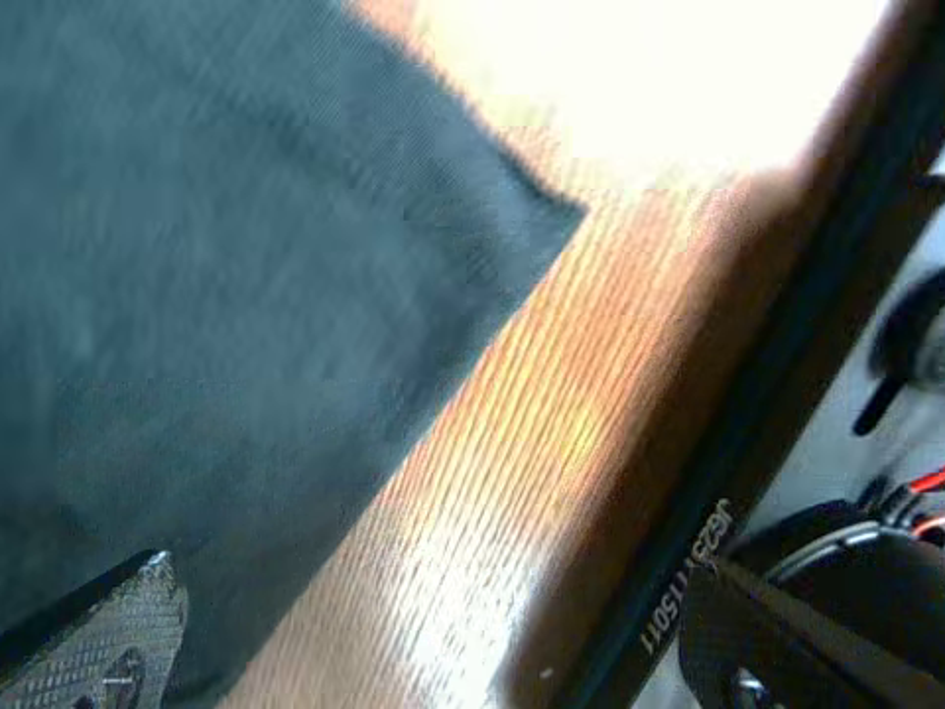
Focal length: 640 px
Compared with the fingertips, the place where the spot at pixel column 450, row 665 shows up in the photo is lower.
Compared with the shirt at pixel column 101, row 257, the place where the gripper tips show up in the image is lower.
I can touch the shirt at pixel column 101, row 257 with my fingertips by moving 6 cm left, 4 cm up and 4 cm forward.
